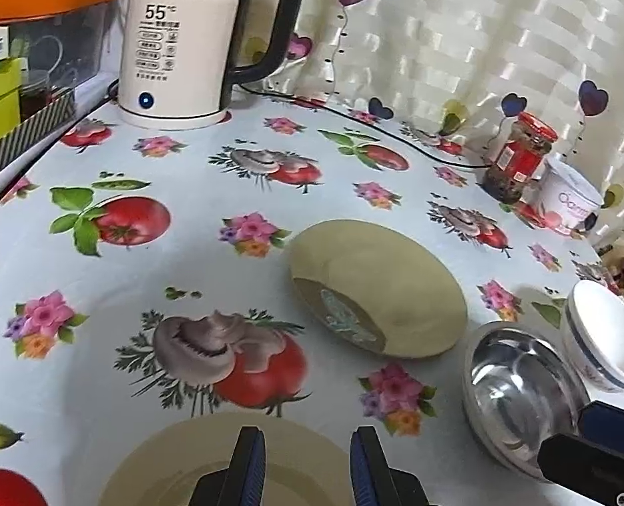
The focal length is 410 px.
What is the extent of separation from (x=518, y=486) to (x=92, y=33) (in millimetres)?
764

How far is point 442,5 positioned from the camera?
51.7 centimetres

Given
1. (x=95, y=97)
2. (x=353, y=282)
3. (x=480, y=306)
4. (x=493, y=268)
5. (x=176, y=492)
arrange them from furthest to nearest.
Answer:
(x=95, y=97) → (x=493, y=268) → (x=480, y=306) → (x=353, y=282) → (x=176, y=492)

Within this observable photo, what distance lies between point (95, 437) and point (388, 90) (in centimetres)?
61.0

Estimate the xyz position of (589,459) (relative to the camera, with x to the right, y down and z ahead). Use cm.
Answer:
(9.6, 6.4, 10.3)

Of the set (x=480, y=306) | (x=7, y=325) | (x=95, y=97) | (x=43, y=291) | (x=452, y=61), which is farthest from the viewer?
(x=452, y=61)

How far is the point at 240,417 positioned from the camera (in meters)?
0.197

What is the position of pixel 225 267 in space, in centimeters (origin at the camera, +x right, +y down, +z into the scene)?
(-6.6, 1.0, 30.8)

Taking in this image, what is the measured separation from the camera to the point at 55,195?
0.324 metres

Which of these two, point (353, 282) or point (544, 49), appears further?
point (544, 49)

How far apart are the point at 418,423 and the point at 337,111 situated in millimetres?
517

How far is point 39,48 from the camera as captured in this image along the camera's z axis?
42.4cm

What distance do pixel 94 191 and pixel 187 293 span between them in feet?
0.511

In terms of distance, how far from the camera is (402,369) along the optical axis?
10.92 inches

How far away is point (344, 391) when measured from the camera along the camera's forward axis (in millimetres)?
252

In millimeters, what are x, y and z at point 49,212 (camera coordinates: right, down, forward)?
(-226, -46, 305)

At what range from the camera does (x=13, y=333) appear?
0.215 metres

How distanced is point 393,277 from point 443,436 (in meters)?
0.140

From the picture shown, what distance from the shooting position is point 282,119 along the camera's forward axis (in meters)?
0.558

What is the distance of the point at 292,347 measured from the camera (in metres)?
0.267

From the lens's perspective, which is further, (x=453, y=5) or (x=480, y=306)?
(x=453, y=5)

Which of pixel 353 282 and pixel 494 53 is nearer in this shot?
pixel 353 282

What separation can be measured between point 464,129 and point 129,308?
23.62 inches
